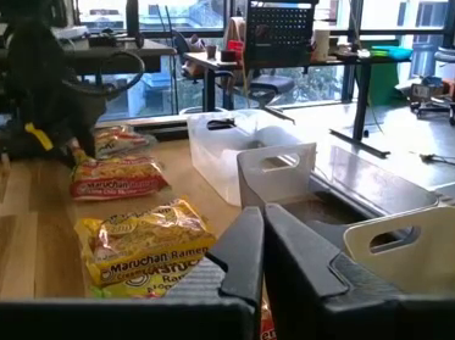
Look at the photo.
Q: For the fingers to point straight at the yellow packet at <133, 243>, how much horizontal and vertical travel is needed?
(a) right: 0.101 metres; up: 0.160 metres
(b) left: 0.101 metres; up: 0.160 metres
(c) left: 0.101 metres; down: 0.160 metres
(d) right: 0.101 metres; down: 0.160 metres
A: (c)
Q: If the hand keeps moving straight where it points, how far until the fingertips are level with the yellow packet at <133, 243>?
(a) 0.234 metres
(b) 0.494 metres
(c) 2.200 metres
(d) 1.043 metres
A: (a)
